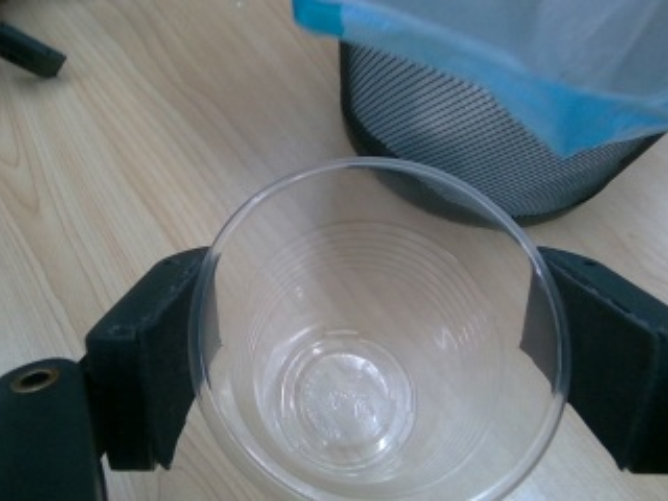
- Please determine how far apart the spot at pixel <130, 122> and the spot at pixel <641, 399> are. I need it in cm. Spell it out.
- Thirty-two centimetres
- Is the camera more than 20 centimetres away from the spot at pixel <641, 399>?
- No
- Estimate depth: the spot at pixel <78, 378>. I need it in cm. Spell it out.
- Six centimetres
- Guess how far the spot at pixel <130, 122> is from the lens. I need it in cm. Spell it out.
- Thirty centimetres
- How far does the spot at pixel <539, 228> sit from the spot at pixel <24, 61>, in cm? Spell it out.
- Thirty-five centimetres
